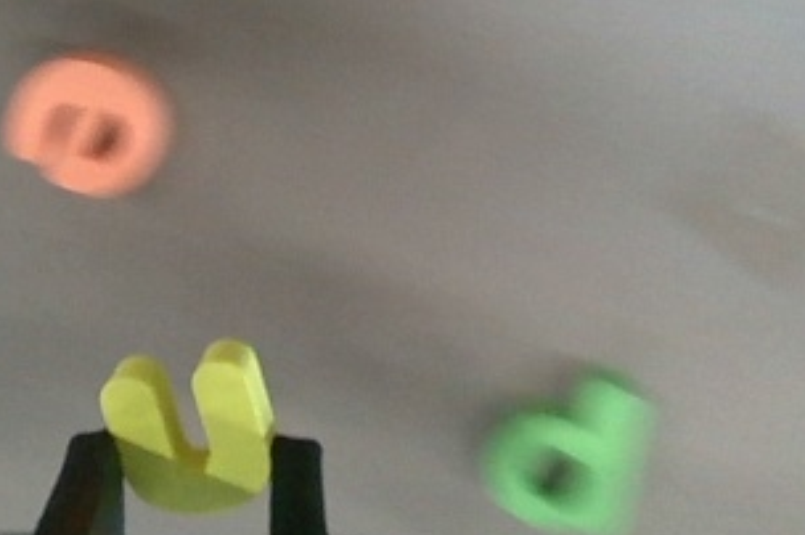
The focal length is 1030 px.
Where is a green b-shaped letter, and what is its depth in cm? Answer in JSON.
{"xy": [573, 451], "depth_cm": 19.2}
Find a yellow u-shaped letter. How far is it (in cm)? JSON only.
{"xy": [194, 478], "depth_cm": 14.9}
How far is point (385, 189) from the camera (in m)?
0.189
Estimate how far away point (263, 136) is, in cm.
18.8
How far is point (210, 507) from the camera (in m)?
0.150
